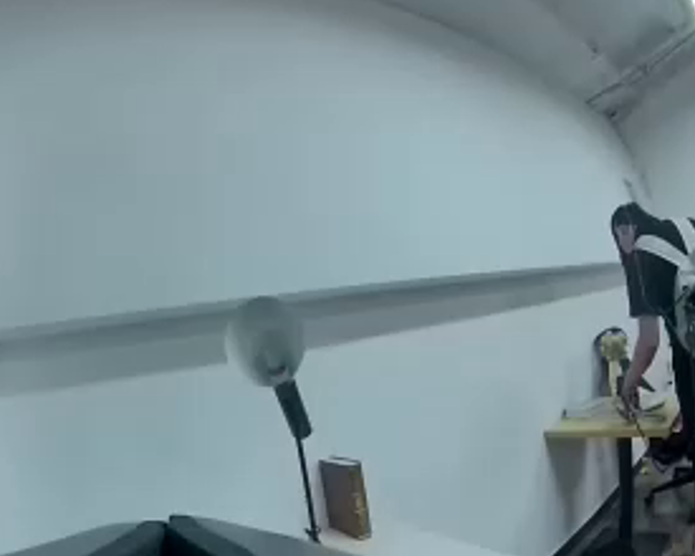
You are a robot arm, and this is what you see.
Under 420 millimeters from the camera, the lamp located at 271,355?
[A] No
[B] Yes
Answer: A
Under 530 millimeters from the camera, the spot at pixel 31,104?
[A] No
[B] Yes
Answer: A
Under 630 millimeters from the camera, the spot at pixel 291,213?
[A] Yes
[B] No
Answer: B
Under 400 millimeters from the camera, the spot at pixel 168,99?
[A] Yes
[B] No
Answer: B
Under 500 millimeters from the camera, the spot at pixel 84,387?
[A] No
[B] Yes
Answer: A
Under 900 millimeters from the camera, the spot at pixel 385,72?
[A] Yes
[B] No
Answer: B
